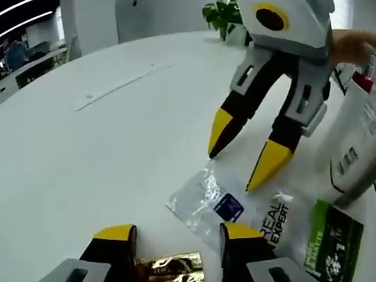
Q: What's the depth of the blue label located at (229, 208) in this frame (inches)?
A: ~5.2 in.
Q: With the spot at (137, 226) as zero, what's the depth of the spot at (224, 43) (inches)?
A: ~25.9 in.
Q: Depth of the white table located at (64, 156) from the viewer (inches)?
A: ~6.6 in.
